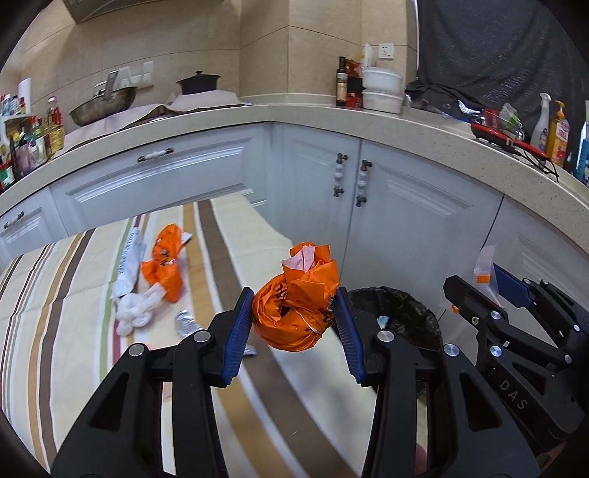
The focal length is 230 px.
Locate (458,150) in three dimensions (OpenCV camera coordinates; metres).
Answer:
(0.268, -0.144, 0.284)

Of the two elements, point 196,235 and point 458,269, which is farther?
point 458,269

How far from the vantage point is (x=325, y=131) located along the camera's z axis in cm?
55.5

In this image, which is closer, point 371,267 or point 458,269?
point 458,269

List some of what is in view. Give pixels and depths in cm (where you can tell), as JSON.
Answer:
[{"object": "curved countertop", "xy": [423, 132], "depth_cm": 32.4}, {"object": "striped tablecloth", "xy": [74, 330]}, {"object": "bin", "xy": [398, 316], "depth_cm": 45.8}, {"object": "white bag", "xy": [132, 312], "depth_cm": 17.6}, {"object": "foil wrapper", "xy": [185, 321], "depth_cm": 18.3}, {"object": "crumpled orange plastic bag", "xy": [296, 309], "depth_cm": 10.3}]

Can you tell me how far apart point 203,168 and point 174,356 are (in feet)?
2.358

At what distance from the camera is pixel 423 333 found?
1.294 feet

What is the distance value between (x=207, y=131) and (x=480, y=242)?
0.771 metres

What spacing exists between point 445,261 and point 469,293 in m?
0.362

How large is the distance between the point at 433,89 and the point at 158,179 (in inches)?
41.94

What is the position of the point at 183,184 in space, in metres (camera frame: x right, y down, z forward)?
(-0.364, -0.173, 0.659)

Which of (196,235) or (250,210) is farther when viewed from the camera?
(250,210)

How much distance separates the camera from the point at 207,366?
0.065m

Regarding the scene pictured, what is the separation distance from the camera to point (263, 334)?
9.9 cm

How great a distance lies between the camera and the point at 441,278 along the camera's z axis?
418 millimetres

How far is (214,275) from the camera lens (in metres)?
0.268

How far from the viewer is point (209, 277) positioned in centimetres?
26.4

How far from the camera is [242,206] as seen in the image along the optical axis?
423 mm
